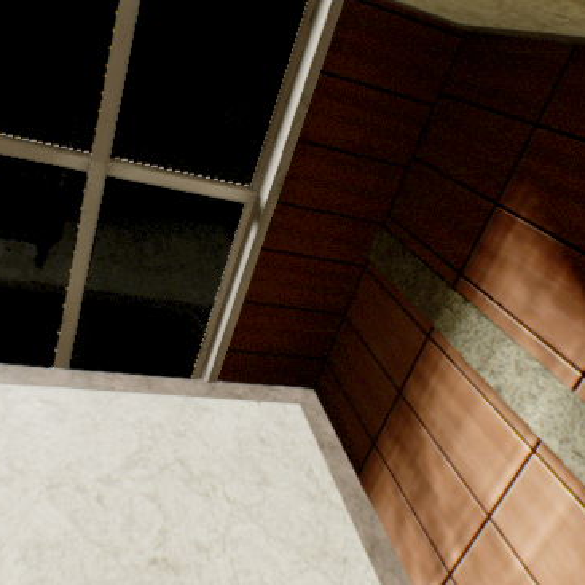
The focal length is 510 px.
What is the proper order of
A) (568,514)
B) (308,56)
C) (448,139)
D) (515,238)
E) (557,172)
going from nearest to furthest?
(568,514), (557,172), (515,238), (308,56), (448,139)

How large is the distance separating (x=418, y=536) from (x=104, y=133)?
3.40m

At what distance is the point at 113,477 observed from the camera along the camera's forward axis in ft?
11.2

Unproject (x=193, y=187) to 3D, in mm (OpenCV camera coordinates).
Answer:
(-766, -814, 3786)

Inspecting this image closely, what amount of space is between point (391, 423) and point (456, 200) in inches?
66.1

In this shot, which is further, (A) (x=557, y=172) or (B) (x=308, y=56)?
(B) (x=308, y=56)

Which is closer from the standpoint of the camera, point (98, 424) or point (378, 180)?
point (98, 424)

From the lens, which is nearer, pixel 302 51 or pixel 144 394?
pixel 302 51

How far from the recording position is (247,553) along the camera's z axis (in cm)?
333

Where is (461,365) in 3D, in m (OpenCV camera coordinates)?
(1.04, 0.44, 3.40)

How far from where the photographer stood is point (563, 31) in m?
2.56

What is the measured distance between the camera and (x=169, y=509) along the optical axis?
3.38 m

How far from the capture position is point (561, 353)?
2800 mm

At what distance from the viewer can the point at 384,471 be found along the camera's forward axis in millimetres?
3971

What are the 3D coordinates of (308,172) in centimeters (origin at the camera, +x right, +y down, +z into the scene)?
(11, -92, 385)

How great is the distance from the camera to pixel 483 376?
10.5 feet

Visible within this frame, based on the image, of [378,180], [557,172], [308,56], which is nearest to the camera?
[557,172]

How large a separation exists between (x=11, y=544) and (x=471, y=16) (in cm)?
396

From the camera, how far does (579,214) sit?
277 centimetres

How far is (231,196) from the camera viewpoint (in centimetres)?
393

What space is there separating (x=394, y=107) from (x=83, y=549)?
3.55 meters

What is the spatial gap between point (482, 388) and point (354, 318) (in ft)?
4.85

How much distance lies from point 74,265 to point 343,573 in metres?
2.81
